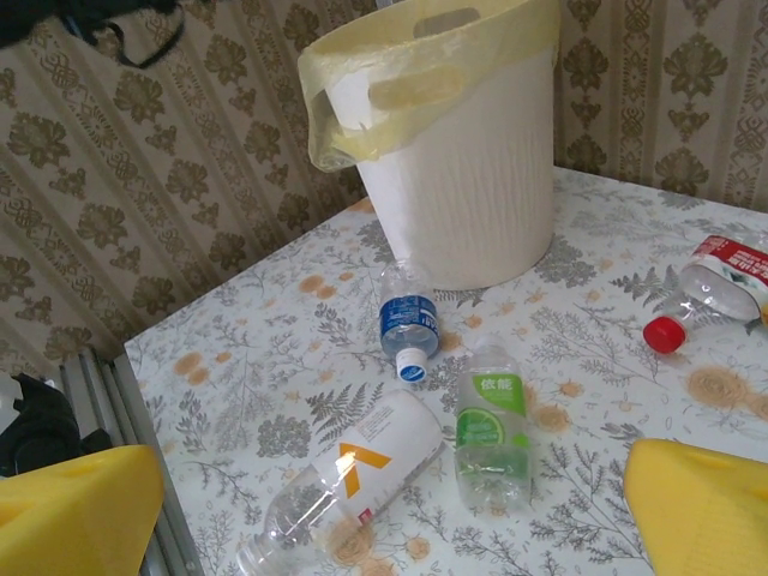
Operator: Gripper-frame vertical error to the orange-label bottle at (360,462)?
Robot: down: 20.9cm
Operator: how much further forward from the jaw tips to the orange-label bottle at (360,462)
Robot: 20.6cm
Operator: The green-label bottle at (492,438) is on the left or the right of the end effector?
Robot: right
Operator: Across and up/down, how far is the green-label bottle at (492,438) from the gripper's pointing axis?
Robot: right: 8.2cm, down: 18.6cm
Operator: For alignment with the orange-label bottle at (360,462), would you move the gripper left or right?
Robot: left
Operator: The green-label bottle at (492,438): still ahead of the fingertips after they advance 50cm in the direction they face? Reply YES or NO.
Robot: NO
